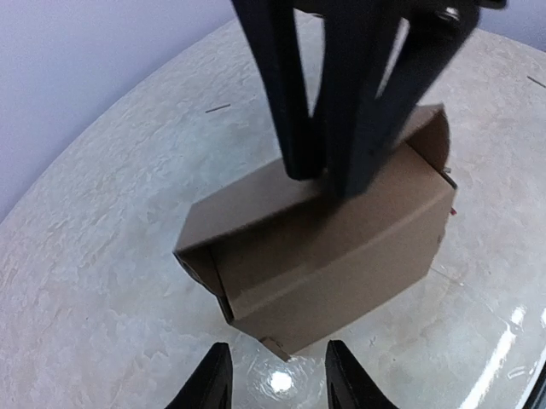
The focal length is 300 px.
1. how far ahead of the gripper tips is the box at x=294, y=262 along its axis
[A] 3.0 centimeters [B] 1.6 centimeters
[A] 3.0 centimeters
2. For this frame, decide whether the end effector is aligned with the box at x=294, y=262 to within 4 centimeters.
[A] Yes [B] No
[A] Yes
